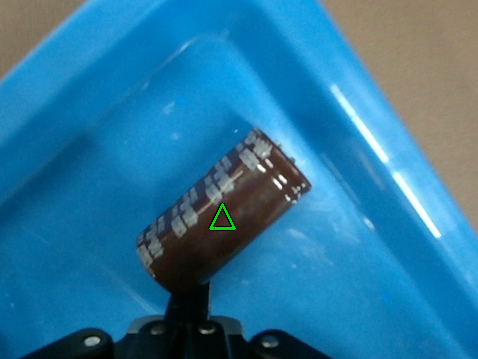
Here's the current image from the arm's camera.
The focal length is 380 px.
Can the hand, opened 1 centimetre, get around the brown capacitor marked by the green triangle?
no

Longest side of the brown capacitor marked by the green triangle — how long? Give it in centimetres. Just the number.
6

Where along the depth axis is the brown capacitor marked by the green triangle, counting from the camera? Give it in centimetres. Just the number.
12

